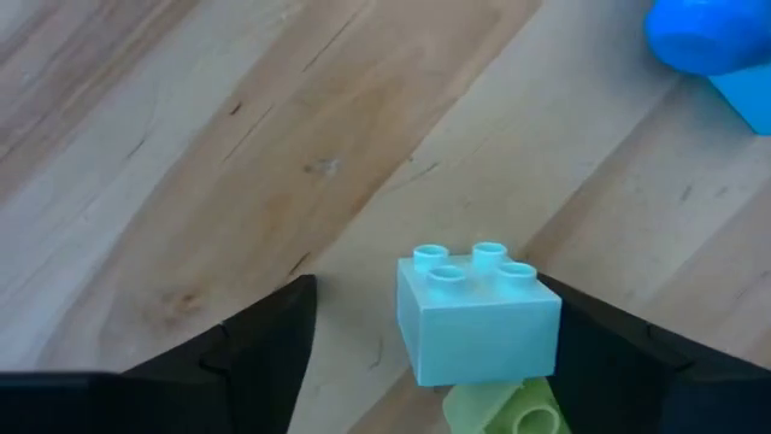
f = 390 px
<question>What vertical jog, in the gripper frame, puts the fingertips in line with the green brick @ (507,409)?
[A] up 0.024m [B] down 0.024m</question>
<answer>B</answer>
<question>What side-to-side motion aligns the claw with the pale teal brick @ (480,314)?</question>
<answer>right 0.009m</answer>
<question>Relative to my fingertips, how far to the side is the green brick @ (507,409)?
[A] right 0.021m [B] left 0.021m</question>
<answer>A</answer>
